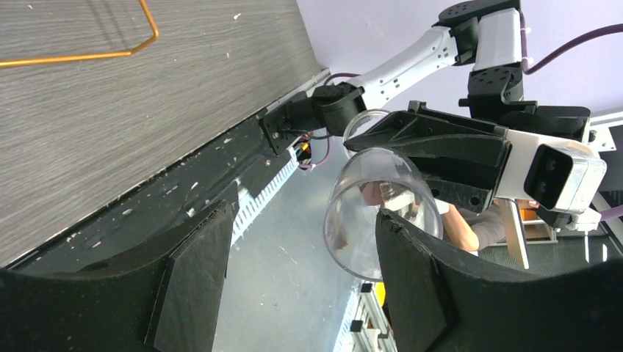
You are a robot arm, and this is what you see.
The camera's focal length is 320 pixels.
**Which is nearer in depth, the spot at pixel x=145, y=157 or the spot at pixel x=131, y=274?**
The spot at pixel x=131, y=274 is the nearer one.

**checking depth order, the spot at pixel x=286, y=325 or the spot at pixel x=233, y=252 nearer the camera?**
The spot at pixel x=233, y=252 is nearer the lens.

**In this picture, how far from the camera is the spot at pixel x=536, y=88?**
Depth: 0.730 m.

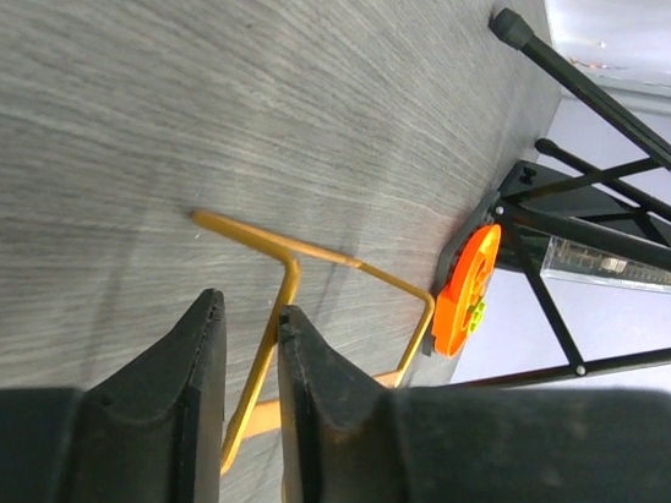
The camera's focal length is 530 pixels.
**Which is nearer in depth, the spot at pixel x=28, y=70 or the spot at pixel x=277, y=239?**
The spot at pixel x=28, y=70 is the nearer one.

**checking depth order, the spot at pixel x=93, y=34 or the spot at pixel x=648, y=70 nearer the camera?**
The spot at pixel x=93, y=34 is nearer the lens.

**In this picture, how far from the camera is the spot at pixel x=149, y=339?**
Depth: 0.174 m.

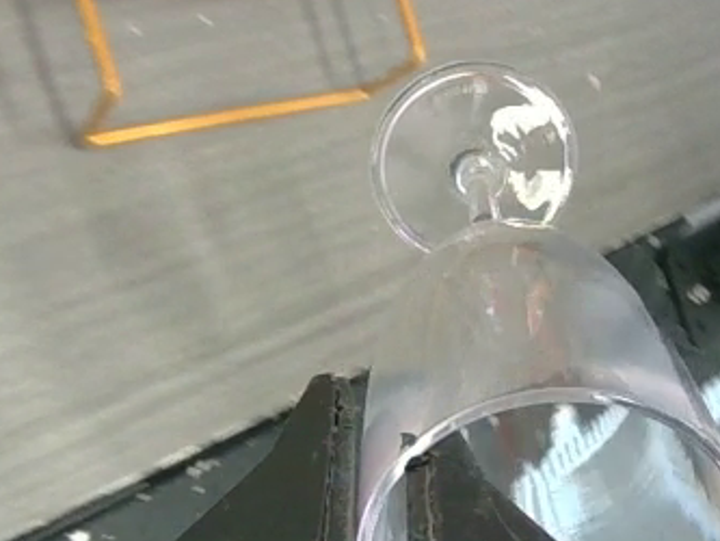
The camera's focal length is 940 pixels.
**Which is nearer in depth, the spot at pixel x=522, y=98 or the spot at pixel x=595, y=338?**
The spot at pixel x=595, y=338 is the nearer one.

**In this picture, how far from the camera is the spot at pixel x=163, y=96?**
Depth: 0.411 m.

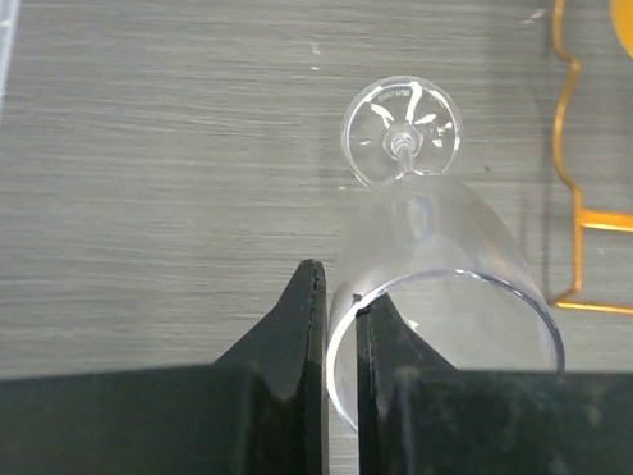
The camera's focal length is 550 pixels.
**In this picture, how far from the camera is the spot at pixel x=430, y=45?**
Depth: 0.445 m.

